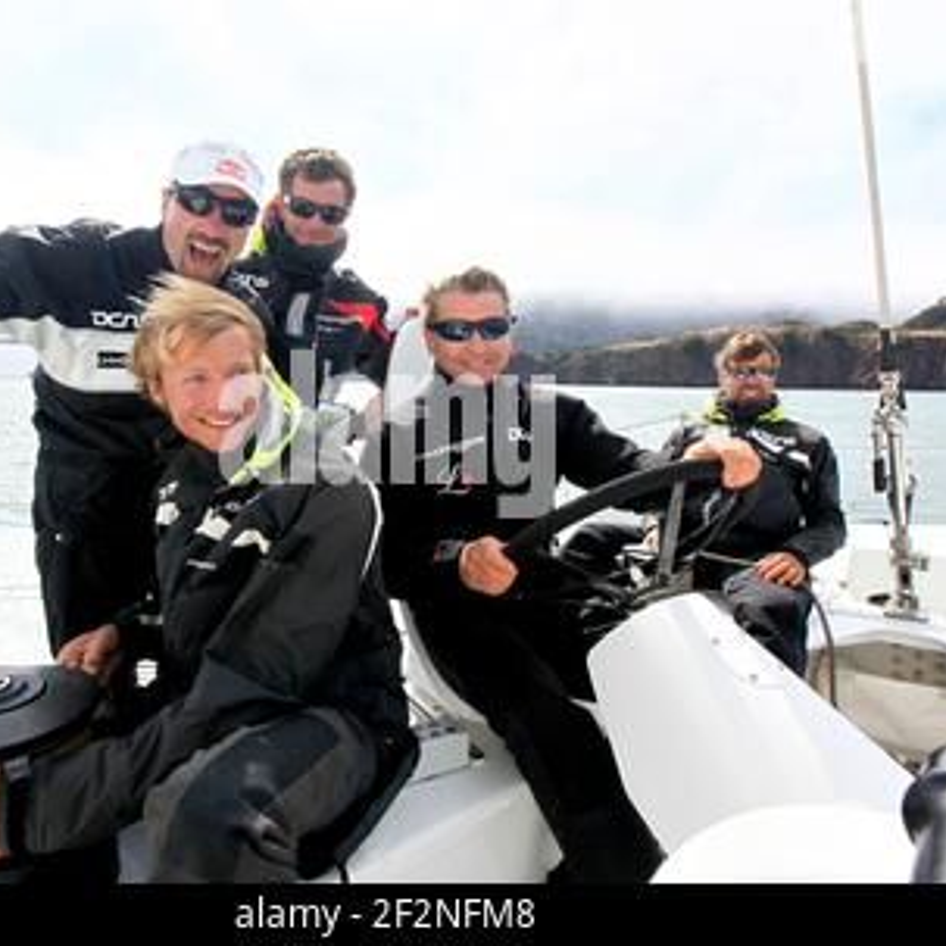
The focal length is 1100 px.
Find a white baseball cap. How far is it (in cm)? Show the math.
Position in the image: (220, 167)
Edges: (176, 160), (263, 176)
Span in the image = sqrt((263 - 176)^2 + (176 - 160)^2) = 88 px
Actual span ≈ 18.1 cm
Depth = focal length * actual span / span in the image = 1100 * 18.1 / 88 = 226.2 cm
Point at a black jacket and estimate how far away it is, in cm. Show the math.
Position in the image: (238, 632)
Edges: (48, 850), (369, 485)
Span in the image = sqrt((369 - 48)^2 + (850 - 485)^2) = 486 px
Actual span ≈ 71.1 cm
Depth = focal length * actual span / span in the image = 1100 * 71.1 / 486 = 160.9 cm
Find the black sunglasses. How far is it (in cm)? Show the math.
Position in the image: (473, 329)
Edges: (432, 329), (513, 326)
Span in the image = sqrt((513 - 432)^2 + (329 - 326)^2) = 81 px
Actual span ≈ 16.0 cm
Depth = focal length * actual span / span in the image = 1100 * 16.0 / 81 = 217.3 cm
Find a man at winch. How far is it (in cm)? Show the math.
Position in the image: (220, 641)
Edges: (163, 878), (257, 323)
Span in the image = sqrt((257 - 163)^2 + (878 - 323)^2) = 563 px
Actual span ≈ 81.8 cm
Depth = focal length * actual span / span in the image = 1100 * 81.8 / 563 = 159.8 cm
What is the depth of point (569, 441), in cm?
233.9
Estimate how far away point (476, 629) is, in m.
1.973
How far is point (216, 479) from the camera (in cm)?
169.8
